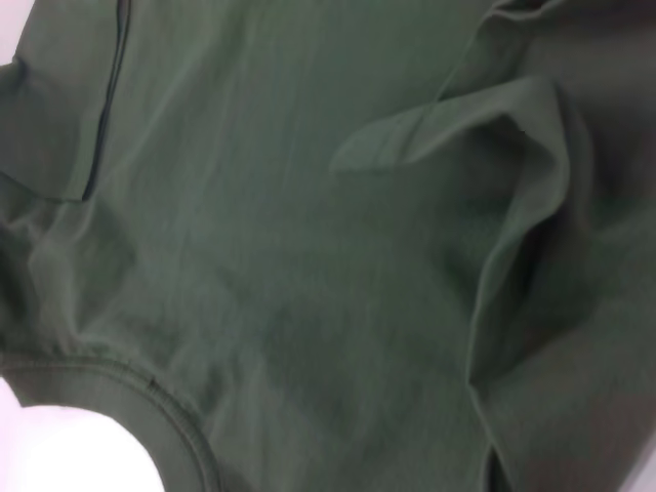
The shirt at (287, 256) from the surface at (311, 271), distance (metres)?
0.015 m
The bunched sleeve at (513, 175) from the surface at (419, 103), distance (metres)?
0.053 m
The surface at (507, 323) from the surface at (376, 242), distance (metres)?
0.064 m
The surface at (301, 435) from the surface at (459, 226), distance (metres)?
0.105 m
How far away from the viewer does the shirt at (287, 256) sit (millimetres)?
279 mm
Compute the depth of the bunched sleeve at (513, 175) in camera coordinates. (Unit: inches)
9.1 in
